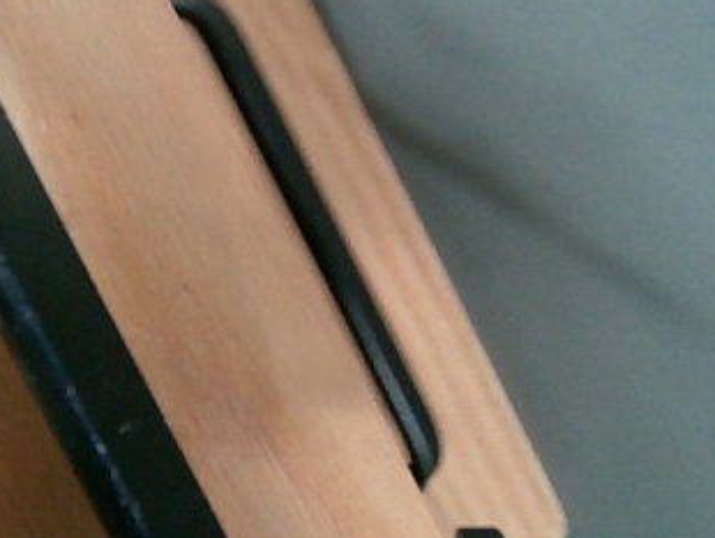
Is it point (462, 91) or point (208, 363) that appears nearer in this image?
point (208, 363)

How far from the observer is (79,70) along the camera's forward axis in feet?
0.653

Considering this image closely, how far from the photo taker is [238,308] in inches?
8.87

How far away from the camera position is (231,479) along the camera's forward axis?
203mm

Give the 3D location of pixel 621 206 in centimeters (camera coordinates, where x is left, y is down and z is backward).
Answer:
(-9.9, -2.4, -35.4)

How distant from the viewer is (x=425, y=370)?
0.351 meters

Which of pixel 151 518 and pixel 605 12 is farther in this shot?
pixel 605 12

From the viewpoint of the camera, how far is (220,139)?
0.779 ft

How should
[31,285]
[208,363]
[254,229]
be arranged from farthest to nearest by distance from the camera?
1. [254,229]
2. [208,363]
3. [31,285]

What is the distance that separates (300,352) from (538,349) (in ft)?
0.575

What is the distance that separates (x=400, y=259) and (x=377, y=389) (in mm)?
106

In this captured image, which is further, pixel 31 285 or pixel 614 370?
pixel 614 370

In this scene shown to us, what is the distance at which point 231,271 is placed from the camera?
8.93 inches

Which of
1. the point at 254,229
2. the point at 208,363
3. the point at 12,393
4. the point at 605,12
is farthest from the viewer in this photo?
the point at 605,12

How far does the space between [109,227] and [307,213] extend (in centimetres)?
8.2

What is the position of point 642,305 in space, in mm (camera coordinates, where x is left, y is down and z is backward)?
(-110, 14, -365)

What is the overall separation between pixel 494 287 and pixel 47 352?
0.293 m

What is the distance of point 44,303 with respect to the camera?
0.113 meters

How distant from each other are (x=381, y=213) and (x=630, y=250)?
96mm

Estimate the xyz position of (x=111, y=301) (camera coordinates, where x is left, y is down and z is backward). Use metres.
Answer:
(0.053, 0.007, -0.188)

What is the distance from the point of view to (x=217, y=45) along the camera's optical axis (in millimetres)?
256

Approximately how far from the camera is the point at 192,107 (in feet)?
0.759
